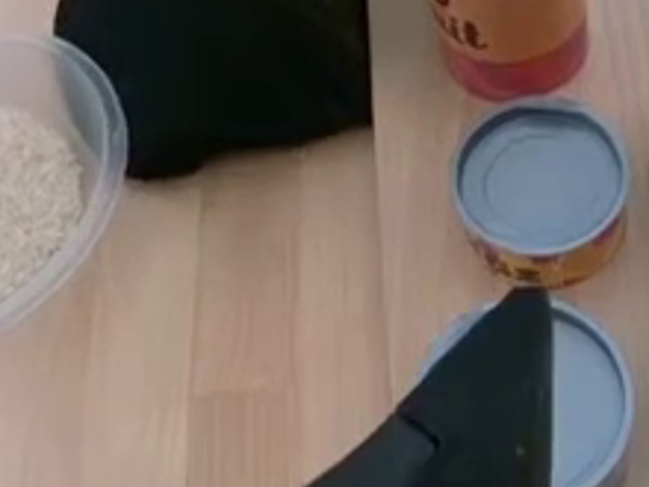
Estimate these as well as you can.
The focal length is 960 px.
Query: I need the actual distance from the surface at [320, 181] to the surface at [390, 152], not the on-screen one.
Result: 6.6 centimeters.
Query: Of the two, the surface at [390, 152] and the surface at [320, 181], which one is farther back?
Result: The surface at [320, 181].
Query: Roughly how far is the surface at [66, 152] from the surface at [284, 264] in the actual scene?
Result: 12.3 centimeters.
Query: From where the camera stands, is the surface at [612, 273] or the surface at [125, 311] closer?
Result: The surface at [612, 273].
Query: Estimate depth: the surface at [449, 293].
Result: 35.9 centimeters.
Query: What's the camera depth reading for the surface at [66, 152]?
Result: 47.9 centimeters.
